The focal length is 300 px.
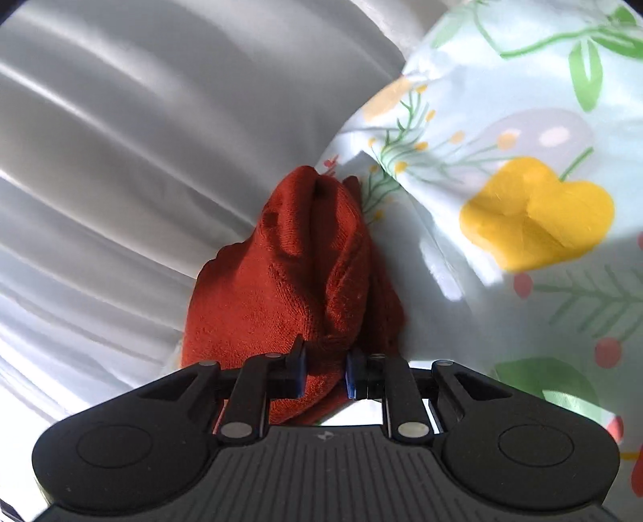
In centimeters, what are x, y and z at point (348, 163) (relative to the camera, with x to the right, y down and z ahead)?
(2.4, -11.7, 30.1)

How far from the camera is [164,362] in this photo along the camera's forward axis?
2.280 feet

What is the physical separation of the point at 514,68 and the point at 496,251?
15.2 cm

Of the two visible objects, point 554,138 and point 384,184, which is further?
point 384,184

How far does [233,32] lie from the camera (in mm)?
274

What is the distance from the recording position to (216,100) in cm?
33.6

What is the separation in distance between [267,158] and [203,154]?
0.319 feet

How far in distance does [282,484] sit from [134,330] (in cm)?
73.2

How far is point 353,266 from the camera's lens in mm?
158

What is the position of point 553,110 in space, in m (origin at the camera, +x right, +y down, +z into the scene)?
(0.135, -0.098, 0.119)

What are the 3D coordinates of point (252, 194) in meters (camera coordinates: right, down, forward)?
(-0.115, -0.127, 0.453)

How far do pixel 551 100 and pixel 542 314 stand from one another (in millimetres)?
135

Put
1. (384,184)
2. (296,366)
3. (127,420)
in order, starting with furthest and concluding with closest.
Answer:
1. (384,184)
2. (296,366)
3. (127,420)

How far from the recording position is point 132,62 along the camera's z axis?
0.848ft

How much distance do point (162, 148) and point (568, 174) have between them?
458 mm

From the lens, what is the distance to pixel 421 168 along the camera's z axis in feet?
0.641

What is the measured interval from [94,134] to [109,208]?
123mm

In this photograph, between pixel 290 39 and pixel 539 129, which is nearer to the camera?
pixel 539 129

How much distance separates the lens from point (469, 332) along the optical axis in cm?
12.9

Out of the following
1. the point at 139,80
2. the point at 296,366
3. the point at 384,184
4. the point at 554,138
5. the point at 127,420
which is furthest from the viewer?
the point at 139,80

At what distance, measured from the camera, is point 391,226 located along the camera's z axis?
20.9 cm

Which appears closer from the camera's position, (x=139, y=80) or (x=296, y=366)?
(x=296, y=366)

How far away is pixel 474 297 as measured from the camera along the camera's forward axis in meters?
0.133
